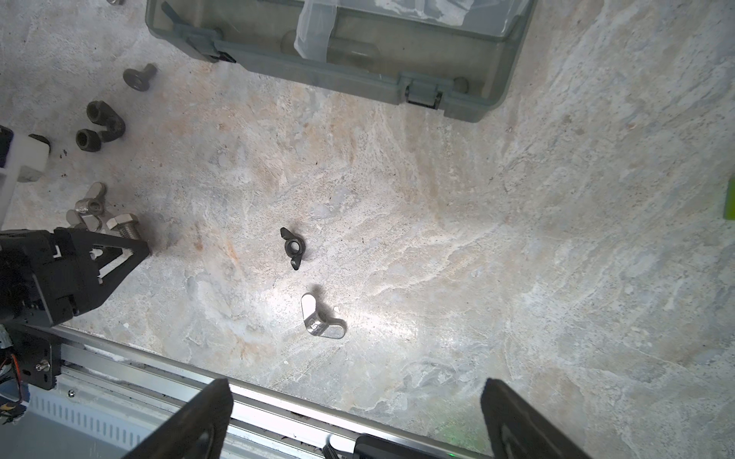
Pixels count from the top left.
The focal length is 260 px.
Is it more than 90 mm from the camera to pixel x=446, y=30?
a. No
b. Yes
b. Yes
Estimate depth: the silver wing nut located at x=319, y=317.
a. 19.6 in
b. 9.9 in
b. 9.9 in
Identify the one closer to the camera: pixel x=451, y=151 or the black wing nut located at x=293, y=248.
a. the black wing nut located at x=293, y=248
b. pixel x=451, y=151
b. pixel x=451, y=151
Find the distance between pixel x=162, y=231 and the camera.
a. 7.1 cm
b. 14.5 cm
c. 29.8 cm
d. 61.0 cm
c. 29.8 cm
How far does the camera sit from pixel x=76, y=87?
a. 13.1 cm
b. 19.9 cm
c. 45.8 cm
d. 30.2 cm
d. 30.2 cm
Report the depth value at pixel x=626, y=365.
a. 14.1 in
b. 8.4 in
b. 8.4 in
